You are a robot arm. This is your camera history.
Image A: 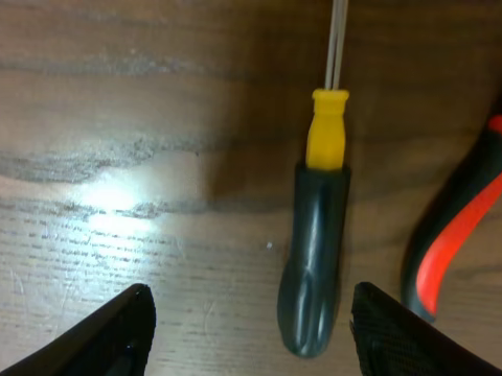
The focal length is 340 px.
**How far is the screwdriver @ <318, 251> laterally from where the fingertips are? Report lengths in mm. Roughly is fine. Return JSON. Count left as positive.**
{"left_mm": -24}

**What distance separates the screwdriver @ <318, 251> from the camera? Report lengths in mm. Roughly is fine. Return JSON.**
{"estimate_mm": 113}

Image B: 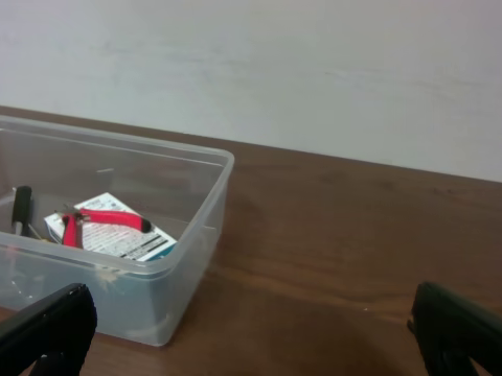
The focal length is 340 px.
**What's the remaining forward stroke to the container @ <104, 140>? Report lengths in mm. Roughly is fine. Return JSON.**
{"estimate_mm": 297}

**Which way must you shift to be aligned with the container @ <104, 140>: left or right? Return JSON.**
{"estimate": "left"}

